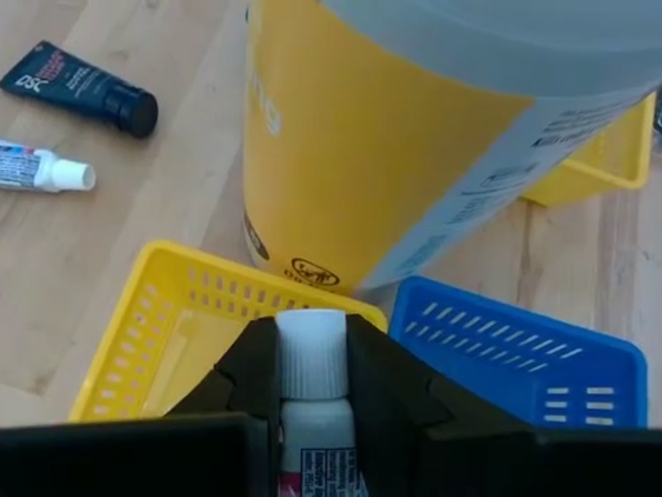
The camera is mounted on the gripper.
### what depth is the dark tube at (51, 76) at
27.8 cm.

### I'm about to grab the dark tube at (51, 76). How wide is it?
3.1 cm.

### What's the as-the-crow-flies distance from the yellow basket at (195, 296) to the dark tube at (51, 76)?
17.2 cm.

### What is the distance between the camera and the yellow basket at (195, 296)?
23.0 cm.

